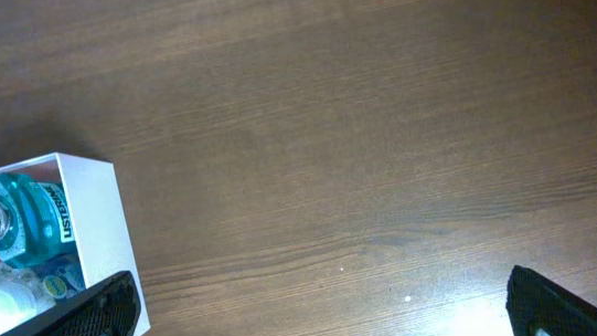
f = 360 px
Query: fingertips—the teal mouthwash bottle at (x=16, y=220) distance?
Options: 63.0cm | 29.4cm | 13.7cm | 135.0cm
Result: 29.4cm
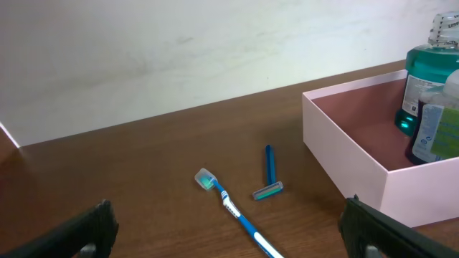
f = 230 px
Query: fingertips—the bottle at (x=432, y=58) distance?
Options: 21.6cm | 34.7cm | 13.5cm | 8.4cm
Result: 34.7cm
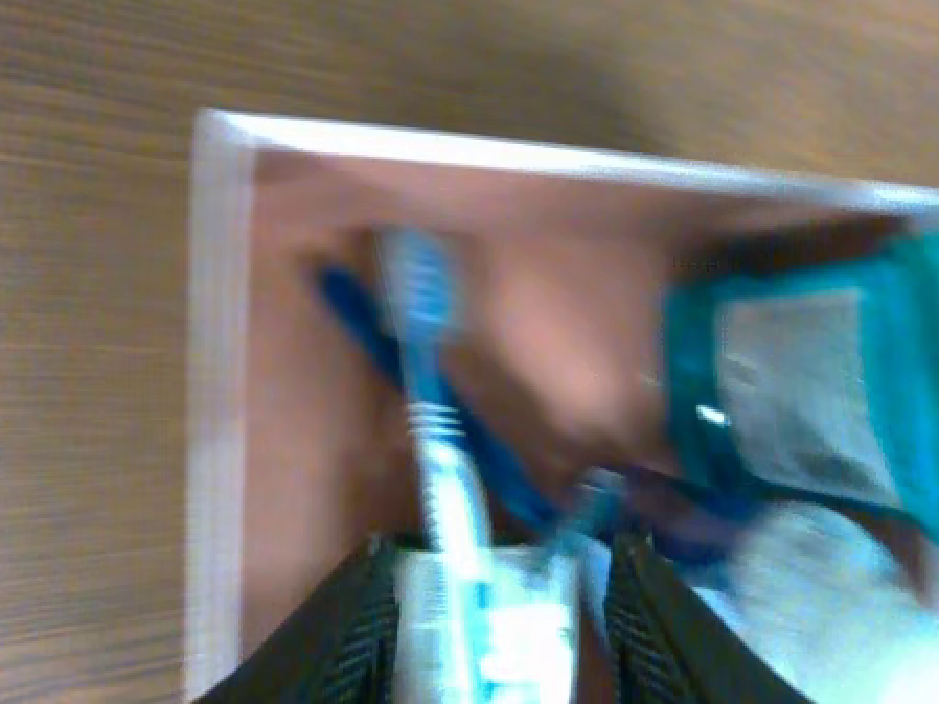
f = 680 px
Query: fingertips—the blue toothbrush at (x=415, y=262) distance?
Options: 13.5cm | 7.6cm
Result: 13.5cm
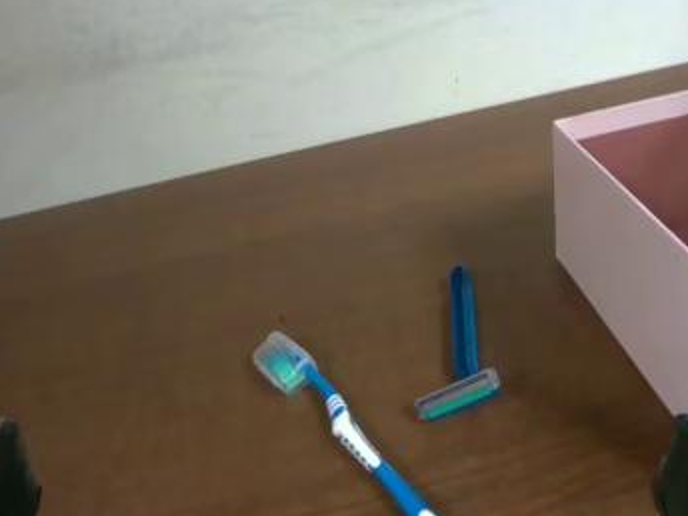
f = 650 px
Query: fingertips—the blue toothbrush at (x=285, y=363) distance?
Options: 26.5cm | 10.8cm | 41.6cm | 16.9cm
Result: 26.5cm
